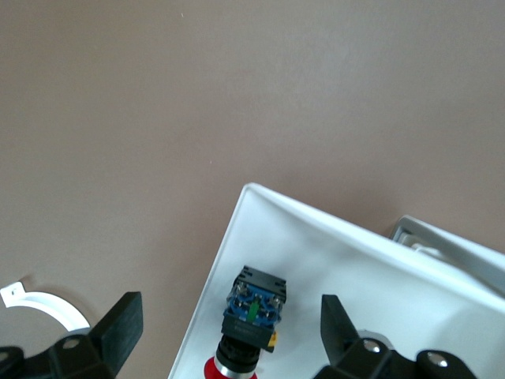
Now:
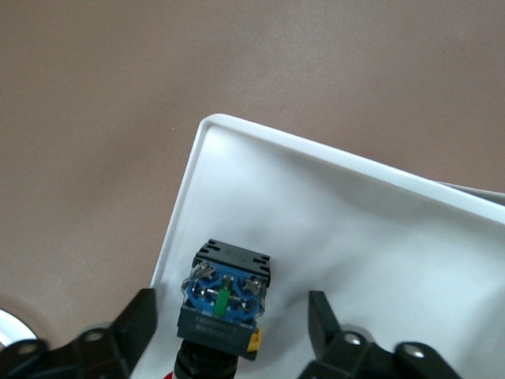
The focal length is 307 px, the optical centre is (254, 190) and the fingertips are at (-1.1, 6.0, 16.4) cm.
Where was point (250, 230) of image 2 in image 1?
[273, 262]
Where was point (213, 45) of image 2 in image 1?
[247, 97]
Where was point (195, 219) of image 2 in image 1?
[234, 252]
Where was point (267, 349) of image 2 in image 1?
[282, 345]
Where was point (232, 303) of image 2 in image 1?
[259, 313]
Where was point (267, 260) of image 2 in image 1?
[284, 284]
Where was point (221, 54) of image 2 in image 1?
[253, 105]
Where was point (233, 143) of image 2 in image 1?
[265, 202]
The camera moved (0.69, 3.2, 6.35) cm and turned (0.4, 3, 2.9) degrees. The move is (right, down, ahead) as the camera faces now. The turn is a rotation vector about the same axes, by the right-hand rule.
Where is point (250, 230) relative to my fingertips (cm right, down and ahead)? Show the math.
In image 1: (273, 262)
Lens distortion: small
Corrected for the turn = (273, 262) rotated by (-0.4, -3, -2.9) degrees = (261, 263)
Disparity in y = 263 - 230 = 33 px
Pixels from centre = 263 - 190 = 73 px
Depth = (focal length × move down - pixels from centre × move ahead) / disparity = (307 × 3.2 - 73 × 6.35) / 33 = (982.4 - 463.55) / 33 = 518.85 / 33 = 15.7 cm
Right of the camera = (x - centre x) × depth / focal length = (250 - 254) × 15.7 / 307 = -0.2 cm
Down from the camera = (y - centre y) × depth / focal length = (230 - 190) × 15.7 / 307 = 2.0 cm
From the fingertips = (right, down, depth) - fingertips = (-0.2, 2.0, 15.7) - (-1.1, 6.0, 16.4) = (0.9, -4.0, -0.7) cm
Would closing now pinch that exact spot? no
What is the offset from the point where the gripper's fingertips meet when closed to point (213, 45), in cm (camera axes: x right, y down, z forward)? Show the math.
In image 1: (247, 97)
Lens distortion: small
Corrected for the turn = (247, 97) rotated by (-0.4, -3, -2.9) degrees = (226, 100)
Disparity in y = 100 - 45 = 55 px
Pixels from centre = 100 - 190 = -90 px
Depth = (focal length × move down - pixels from centre × move ahead) / disparity = (307 × 3.2 - (-90) × 6.35) / 55 = (982.4 - (-571.5)) / 55 = 1553.9 / 55 = 28.3 cm
Right of the camera ≈ -3.8 cm
Down from the camera ≈ -13.5 cm
From the fingertips = (right, down, depth) - fingertips = (-3.8, -13.5, 28.3) - (-1.1, 6.0, 16.4) = (-2.7, -19.5, 11.9) cm
Would closing now pinch that exact spot? no
